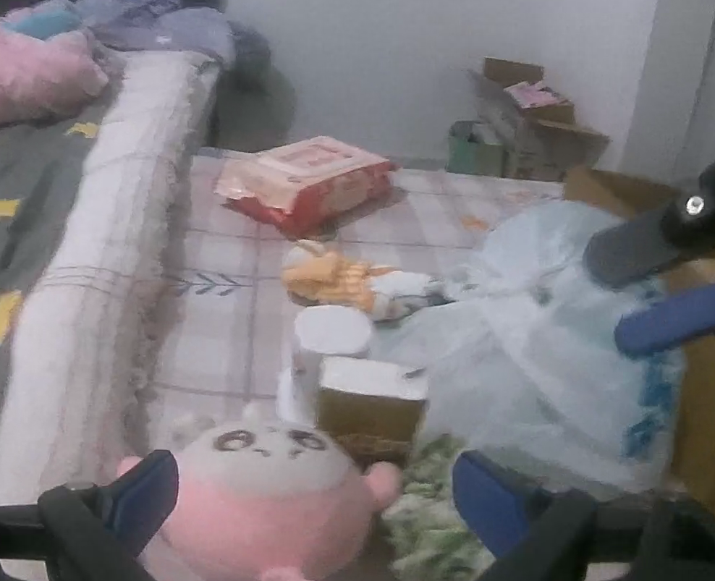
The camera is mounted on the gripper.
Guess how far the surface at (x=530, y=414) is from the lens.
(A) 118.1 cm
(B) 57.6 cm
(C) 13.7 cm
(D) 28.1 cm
D
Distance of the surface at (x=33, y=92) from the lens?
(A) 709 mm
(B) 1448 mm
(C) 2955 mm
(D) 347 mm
A
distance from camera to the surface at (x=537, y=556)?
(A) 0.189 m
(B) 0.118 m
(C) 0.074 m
C
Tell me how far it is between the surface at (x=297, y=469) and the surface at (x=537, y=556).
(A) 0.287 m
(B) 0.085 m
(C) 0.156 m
C
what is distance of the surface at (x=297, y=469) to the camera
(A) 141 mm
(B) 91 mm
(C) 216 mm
C
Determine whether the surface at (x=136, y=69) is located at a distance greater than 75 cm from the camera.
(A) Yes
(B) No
A
